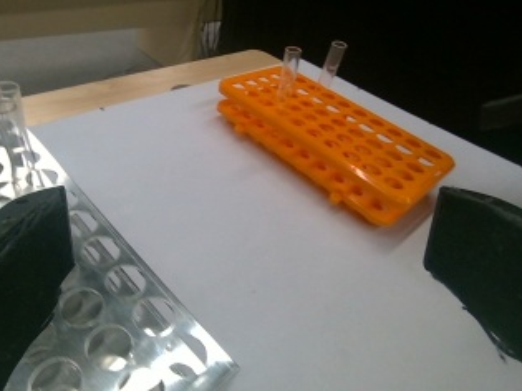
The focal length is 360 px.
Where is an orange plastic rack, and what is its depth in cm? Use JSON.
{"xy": [377, 168], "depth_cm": 33.2}
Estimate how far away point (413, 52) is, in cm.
103.5
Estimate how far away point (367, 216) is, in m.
0.331
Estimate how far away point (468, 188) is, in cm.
41.7
